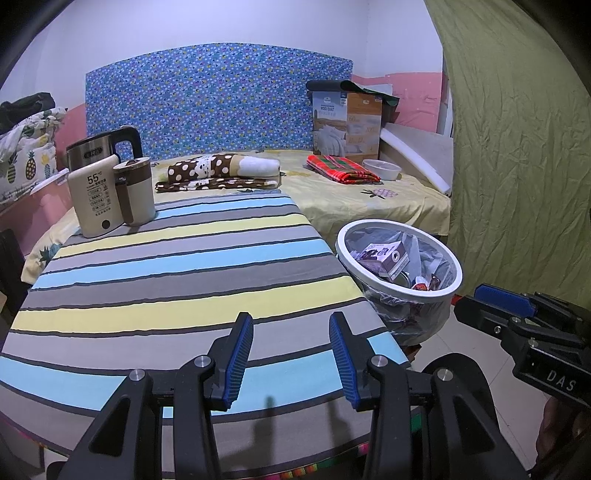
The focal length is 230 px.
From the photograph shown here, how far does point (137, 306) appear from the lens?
23.1 centimetres

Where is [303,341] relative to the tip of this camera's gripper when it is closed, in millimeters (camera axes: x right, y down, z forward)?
(10, 48, 87)

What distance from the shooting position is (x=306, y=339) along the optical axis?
22.0cm

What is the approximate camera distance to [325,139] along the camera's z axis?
1353 millimetres

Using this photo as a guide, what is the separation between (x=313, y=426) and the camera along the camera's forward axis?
145mm

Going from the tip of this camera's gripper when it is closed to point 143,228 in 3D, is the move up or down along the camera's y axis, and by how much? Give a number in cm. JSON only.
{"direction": "up", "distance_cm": 9.8}

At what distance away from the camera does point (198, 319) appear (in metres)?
0.23

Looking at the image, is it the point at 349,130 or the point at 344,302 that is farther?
the point at 349,130

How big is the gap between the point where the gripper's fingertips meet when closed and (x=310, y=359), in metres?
0.09

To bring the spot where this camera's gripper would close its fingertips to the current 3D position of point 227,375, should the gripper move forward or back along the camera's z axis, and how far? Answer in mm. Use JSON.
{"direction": "back", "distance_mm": 59}

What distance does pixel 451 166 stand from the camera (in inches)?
34.31

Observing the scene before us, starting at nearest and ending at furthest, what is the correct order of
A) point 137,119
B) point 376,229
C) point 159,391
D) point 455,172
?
point 159,391 → point 376,229 → point 455,172 → point 137,119

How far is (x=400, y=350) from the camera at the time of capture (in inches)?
8.26

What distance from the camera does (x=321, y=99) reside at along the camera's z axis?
47.63 inches

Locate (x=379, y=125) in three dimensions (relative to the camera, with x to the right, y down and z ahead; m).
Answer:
(0.553, -0.860, 1.205)

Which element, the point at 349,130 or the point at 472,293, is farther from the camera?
the point at 349,130

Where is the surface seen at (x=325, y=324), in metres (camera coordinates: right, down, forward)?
(0.035, 0.071, 0.238)

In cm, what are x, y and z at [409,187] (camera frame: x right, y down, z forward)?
(60.2, -37.2, 102.8)

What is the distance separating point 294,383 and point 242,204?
0.41 metres

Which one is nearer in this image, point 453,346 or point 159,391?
point 159,391

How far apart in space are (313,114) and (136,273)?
5.061 ft

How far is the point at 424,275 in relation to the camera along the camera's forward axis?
17.11 inches

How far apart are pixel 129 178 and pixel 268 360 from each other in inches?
16.32

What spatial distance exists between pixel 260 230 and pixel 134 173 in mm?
285

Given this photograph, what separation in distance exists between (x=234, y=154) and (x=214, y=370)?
901mm

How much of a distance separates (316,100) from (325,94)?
0.14 m

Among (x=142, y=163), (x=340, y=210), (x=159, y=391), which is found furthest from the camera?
(x=340, y=210)
